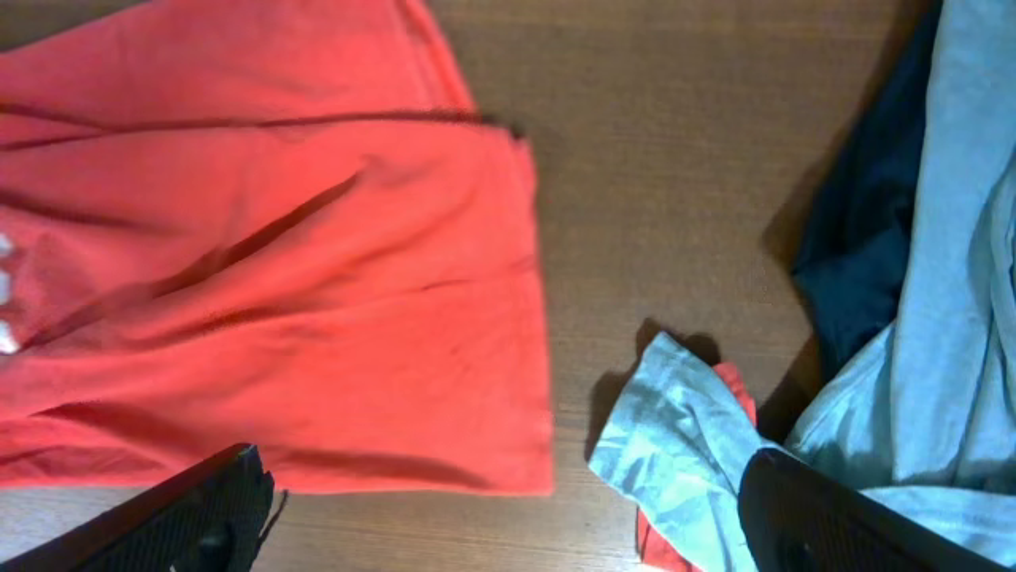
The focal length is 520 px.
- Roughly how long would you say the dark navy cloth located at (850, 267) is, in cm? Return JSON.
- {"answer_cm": 20.7}
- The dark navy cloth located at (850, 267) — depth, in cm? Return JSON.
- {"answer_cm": 29.4}
